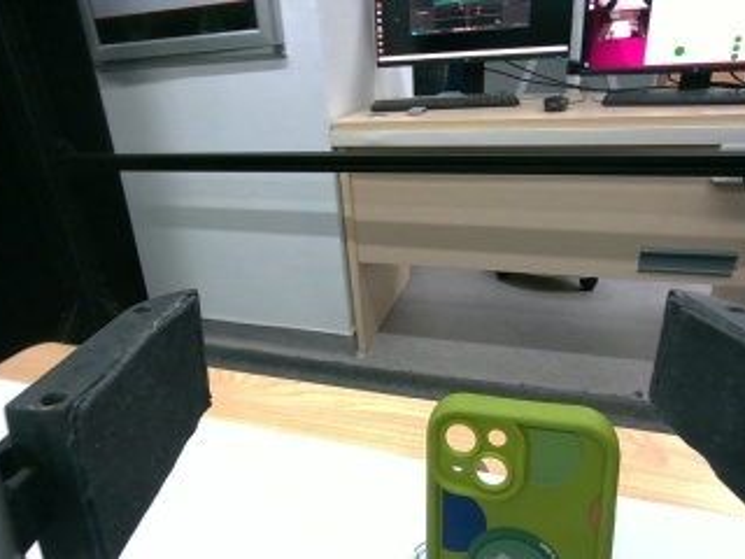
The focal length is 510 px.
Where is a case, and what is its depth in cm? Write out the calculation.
Location: (520, 480)
Edge pixels: (427, 476), (618, 476)
Apparent size = 618 - 427 = 191 px
True size ≈ 7.5 cm
Distance = focal length * true size / apparent size = 510 * 7.5 / 191 = 20.0 cm
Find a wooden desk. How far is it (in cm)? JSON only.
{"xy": [590, 199], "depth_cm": 126.4}
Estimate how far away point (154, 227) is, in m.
1.70
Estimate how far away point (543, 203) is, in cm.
130.6
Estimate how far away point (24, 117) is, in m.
1.26
